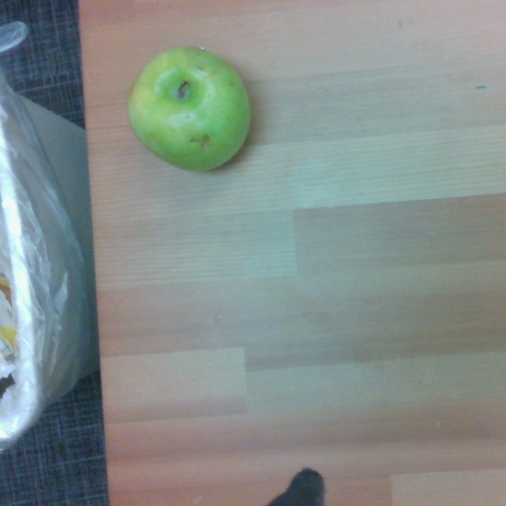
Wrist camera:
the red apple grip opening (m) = Red apple not found.
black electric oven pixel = Not in this picture.
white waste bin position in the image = column 25, row 283
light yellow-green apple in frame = 1.
